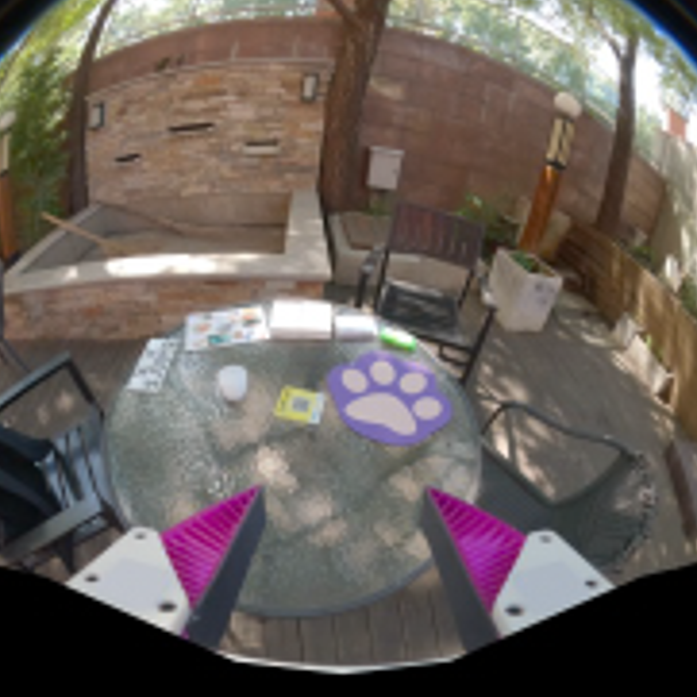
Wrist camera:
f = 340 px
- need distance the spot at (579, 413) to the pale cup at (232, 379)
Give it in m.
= 2.12
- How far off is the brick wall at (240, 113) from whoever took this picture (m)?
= 2.46
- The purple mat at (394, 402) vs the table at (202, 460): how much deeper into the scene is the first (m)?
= 0.17
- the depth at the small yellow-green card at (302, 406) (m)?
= 0.66
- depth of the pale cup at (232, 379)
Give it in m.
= 0.66
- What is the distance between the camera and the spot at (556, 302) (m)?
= 3.03
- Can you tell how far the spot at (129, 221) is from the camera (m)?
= 2.89
